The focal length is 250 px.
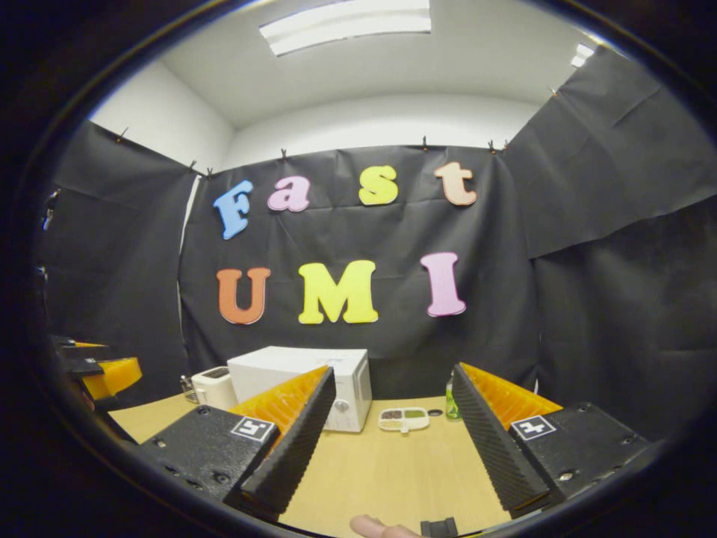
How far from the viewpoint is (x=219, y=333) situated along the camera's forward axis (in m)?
1.024

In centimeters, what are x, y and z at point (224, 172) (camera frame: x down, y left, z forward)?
(-67.5, 86.1, 120.9)

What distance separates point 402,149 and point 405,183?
0.896ft

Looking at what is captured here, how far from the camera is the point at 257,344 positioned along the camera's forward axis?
102.9cm

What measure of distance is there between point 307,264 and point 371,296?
33.9 centimetres

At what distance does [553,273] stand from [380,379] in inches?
34.23

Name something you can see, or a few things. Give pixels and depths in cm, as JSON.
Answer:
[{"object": "food tray", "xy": [403, 419], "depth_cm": 62.7}]

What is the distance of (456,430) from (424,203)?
3.419 ft

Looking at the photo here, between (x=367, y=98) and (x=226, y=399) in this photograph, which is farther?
(x=367, y=98)

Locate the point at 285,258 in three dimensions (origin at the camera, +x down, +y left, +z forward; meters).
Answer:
(-0.059, 0.350, 1.107)

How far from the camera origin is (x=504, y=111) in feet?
4.629

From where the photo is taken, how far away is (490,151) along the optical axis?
3.494 feet

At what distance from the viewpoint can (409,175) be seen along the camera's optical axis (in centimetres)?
110.3

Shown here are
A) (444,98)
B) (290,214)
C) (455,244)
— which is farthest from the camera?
(444,98)

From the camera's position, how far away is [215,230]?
1.126 m

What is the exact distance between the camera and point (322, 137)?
5.100ft

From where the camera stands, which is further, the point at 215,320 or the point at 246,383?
the point at 215,320

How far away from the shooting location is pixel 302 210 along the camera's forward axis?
1.134 metres
